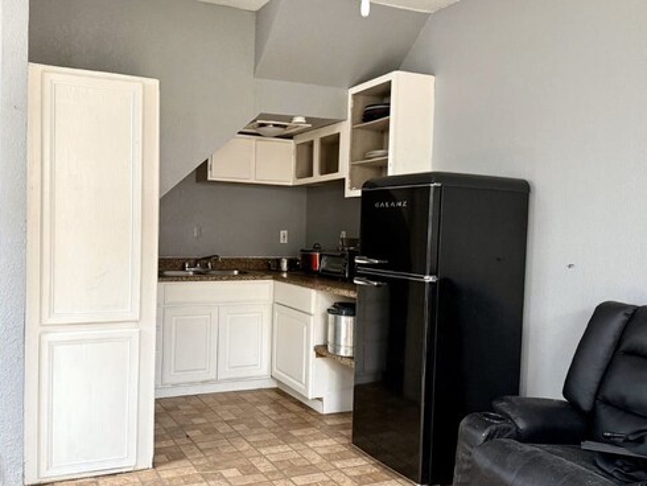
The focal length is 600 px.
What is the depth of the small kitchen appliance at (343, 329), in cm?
381.2
